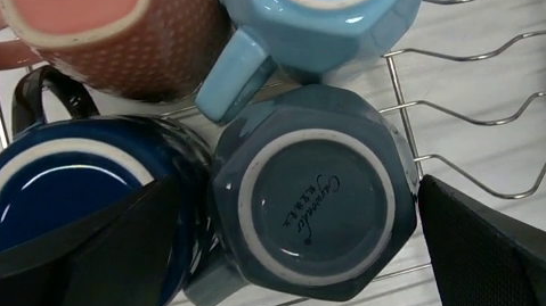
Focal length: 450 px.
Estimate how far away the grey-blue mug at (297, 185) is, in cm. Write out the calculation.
Real span ≈ 6.4 cm
Endpoints: (291, 91), (304, 295)
Apparent span = √((304 - 291)² + (295 - 91)²) = 204 px
Depth = focal length · real span / apparent span = 450 · 6.4 / 204 = 14.1 cm
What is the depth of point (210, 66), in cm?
21.0
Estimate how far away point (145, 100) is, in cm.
21.4
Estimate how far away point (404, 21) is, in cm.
15.6
